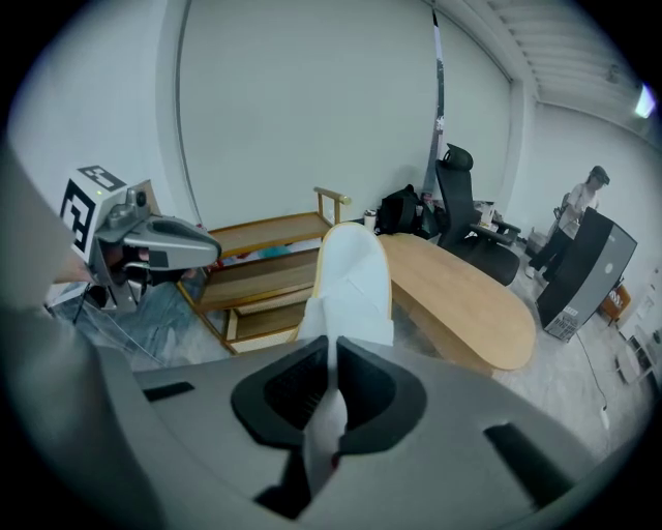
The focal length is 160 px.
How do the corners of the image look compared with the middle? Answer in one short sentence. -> The corners are dark, while the middle is brighter.
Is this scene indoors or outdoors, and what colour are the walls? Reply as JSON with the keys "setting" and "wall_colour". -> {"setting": "indoors", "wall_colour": "white"}
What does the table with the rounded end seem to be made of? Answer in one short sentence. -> It seems to be made of light-coloured wood.
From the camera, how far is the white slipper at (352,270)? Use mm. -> 163 millimetres
